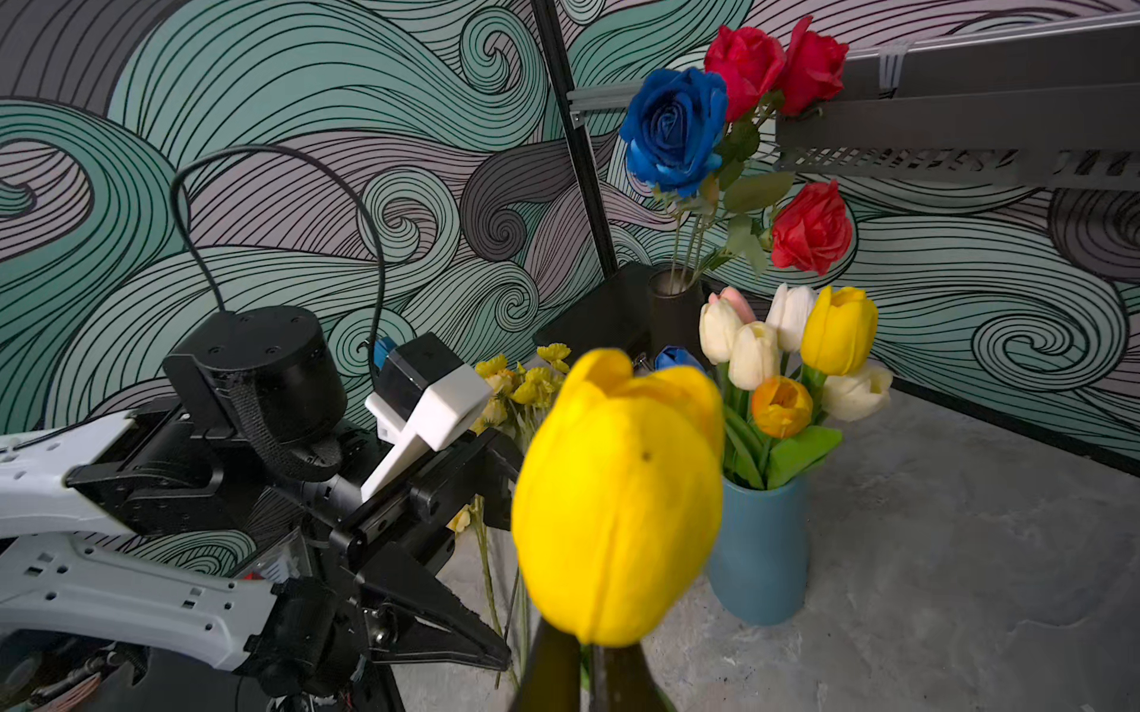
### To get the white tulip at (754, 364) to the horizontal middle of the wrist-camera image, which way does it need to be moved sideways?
Left.

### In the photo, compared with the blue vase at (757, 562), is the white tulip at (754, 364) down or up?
Up.

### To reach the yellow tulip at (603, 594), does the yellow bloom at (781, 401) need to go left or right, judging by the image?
Left.

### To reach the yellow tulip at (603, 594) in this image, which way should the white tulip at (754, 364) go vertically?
Down.

